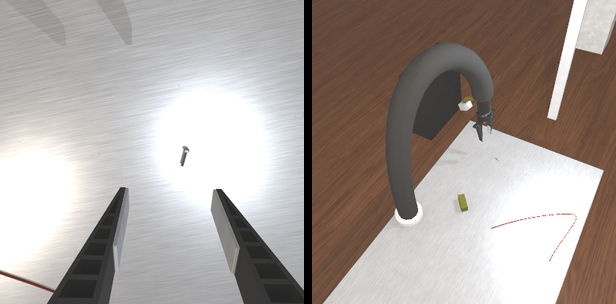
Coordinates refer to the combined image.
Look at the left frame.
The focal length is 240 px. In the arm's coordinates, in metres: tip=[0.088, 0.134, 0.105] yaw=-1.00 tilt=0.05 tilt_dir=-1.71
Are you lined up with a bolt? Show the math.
Bolt: pixel (184, 156)
Going straight down, the gripper lands at: (159, 120)
Gap right in the image ≈ 0.026 m
Gap up in the image ≈ -0.036 m
Image right, in the arm's axes = (cos(yaw), sin(yaw)) = (cos(-1.00), sin(-1.00)) = (0.540, -0.841)
Image up, in the arm's axes = (-sin(yaw), cos(yaw)) = (0.841, 0.540)
Move = gap right × image right + gap up × image up = 0.026 × (0.540, -0.841) + (-0.036) × (0.841, 0.540) = (-0.016, -0.041) m
Goal = tip + move = (0.088, 0.134) + (-0.016, -0.041) = (0.072, 0.093) m
Distance to move = √((-0.016)² + (-0.041)²) = 0.044 m
Lined up (within 0.02 m)? 0.044 ≥ 0.02, so no
